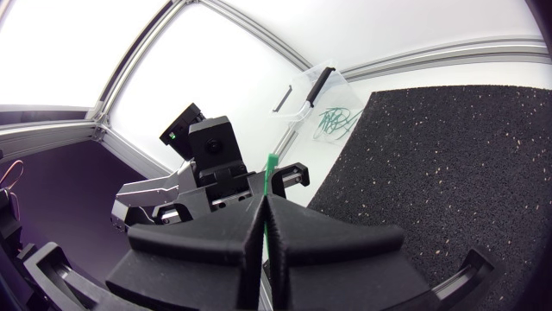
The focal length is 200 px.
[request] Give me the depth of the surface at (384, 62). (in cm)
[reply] 47.2
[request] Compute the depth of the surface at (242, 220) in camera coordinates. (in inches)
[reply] 2.4
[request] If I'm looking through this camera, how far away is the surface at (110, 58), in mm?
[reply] 493
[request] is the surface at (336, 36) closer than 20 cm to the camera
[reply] no
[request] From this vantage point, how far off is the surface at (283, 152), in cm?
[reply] 83.1
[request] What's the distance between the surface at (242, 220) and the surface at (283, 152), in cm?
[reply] 77.4
